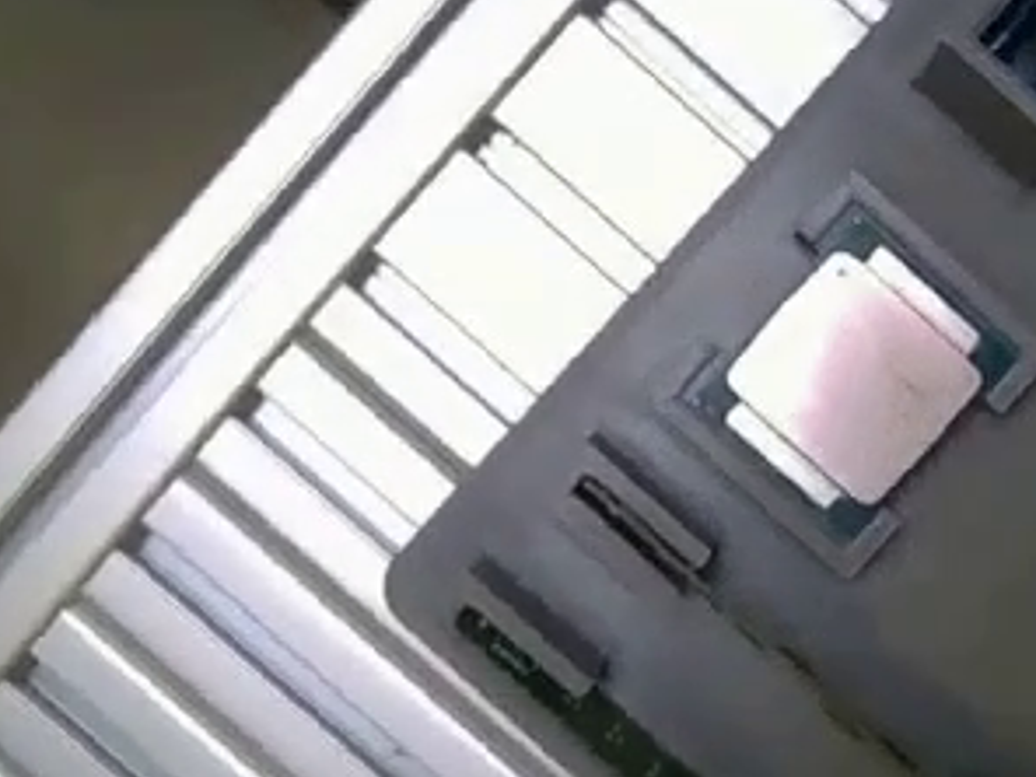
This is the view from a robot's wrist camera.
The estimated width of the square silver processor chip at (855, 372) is 0.05 m.
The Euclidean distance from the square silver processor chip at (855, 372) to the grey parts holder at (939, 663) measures 0.07 m.
